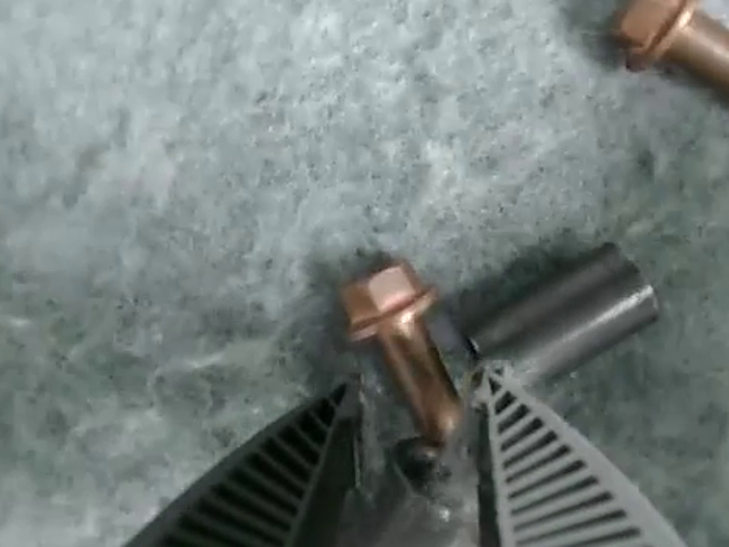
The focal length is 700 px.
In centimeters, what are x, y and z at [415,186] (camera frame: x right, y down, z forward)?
(1.0, -1.8, 14.4)

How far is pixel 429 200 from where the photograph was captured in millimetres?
144

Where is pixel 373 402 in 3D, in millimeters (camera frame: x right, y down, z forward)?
(2, 27, 143)

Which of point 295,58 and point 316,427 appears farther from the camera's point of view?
point 295,58

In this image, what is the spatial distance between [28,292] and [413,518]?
0.088 metres

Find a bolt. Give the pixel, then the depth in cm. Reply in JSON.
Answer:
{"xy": [402, 343], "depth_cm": 13.3}

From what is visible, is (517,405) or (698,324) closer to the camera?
(517,405)

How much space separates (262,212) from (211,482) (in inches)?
2.36

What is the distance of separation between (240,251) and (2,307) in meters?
0.048

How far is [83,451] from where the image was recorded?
0.142 metres

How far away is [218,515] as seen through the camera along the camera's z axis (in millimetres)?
97

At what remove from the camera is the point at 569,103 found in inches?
5.72

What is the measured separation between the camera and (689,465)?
143 millimetres

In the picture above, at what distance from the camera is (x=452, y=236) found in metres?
0.144

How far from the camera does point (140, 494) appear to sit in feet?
0.467

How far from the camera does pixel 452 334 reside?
0.144 meters
